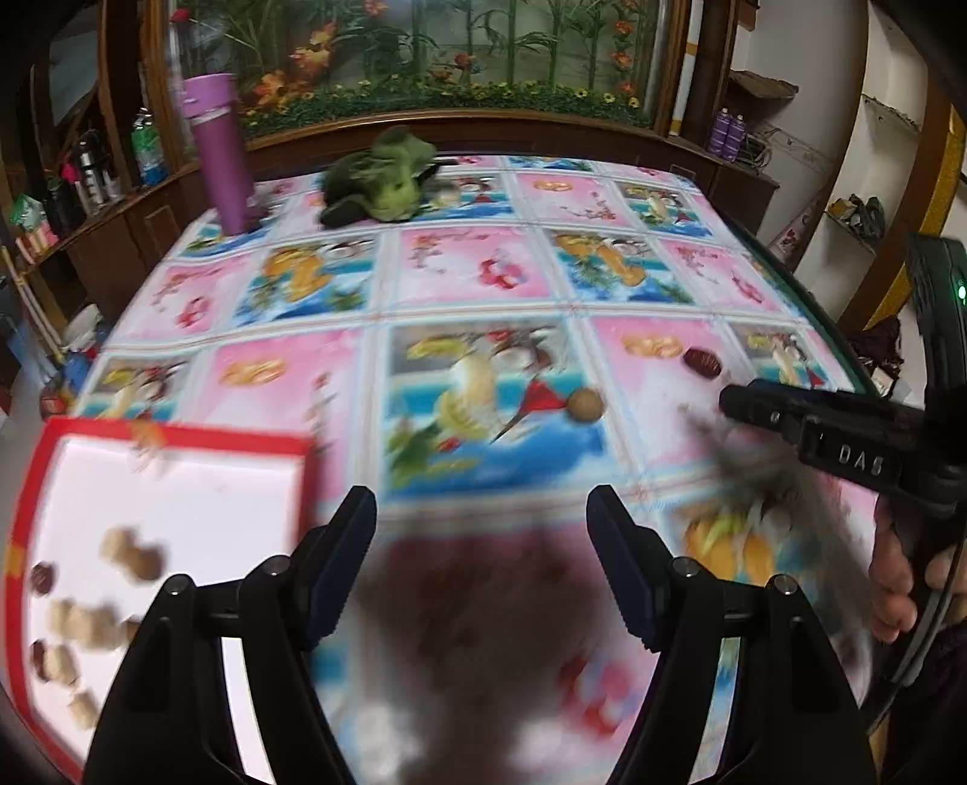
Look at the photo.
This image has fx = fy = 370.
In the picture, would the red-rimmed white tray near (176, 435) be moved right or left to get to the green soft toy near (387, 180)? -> right
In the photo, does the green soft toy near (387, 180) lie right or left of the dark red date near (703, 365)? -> left
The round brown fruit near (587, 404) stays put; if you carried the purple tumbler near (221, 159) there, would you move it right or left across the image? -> right
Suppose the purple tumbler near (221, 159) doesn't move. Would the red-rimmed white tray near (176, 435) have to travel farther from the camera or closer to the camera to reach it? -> farther
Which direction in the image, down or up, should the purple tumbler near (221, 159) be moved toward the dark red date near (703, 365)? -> down
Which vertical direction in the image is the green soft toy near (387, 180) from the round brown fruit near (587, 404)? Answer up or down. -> up
